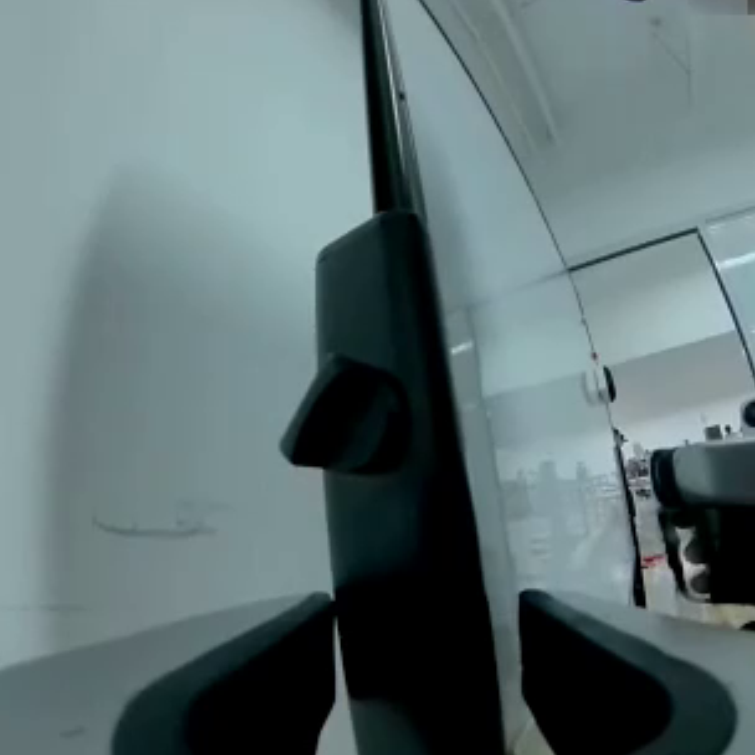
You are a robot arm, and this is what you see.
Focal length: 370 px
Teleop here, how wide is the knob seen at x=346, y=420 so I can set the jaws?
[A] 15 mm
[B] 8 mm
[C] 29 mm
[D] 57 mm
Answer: C
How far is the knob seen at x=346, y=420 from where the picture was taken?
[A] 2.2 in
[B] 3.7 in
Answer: B
